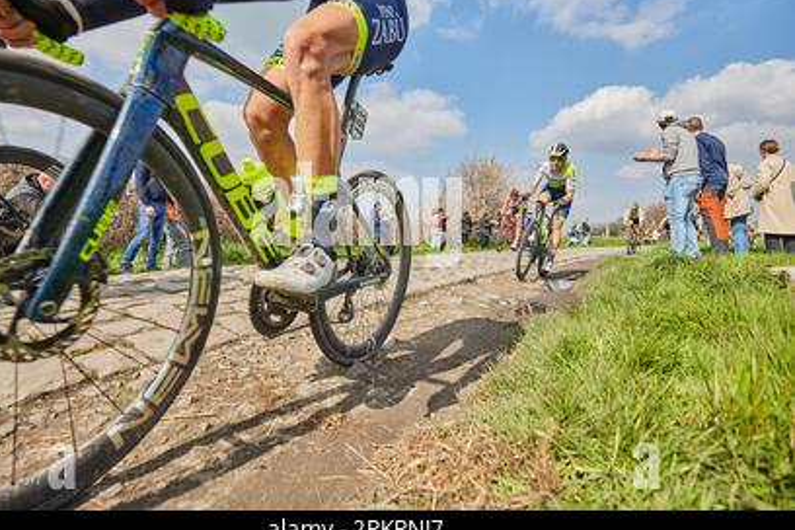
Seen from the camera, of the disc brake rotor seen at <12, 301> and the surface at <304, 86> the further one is the surface at <304, 86>.
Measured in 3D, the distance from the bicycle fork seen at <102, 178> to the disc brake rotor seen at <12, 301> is 0.168 metres.
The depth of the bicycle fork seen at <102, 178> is 0.619 metres.
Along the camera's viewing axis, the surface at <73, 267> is 0.610 metres out.
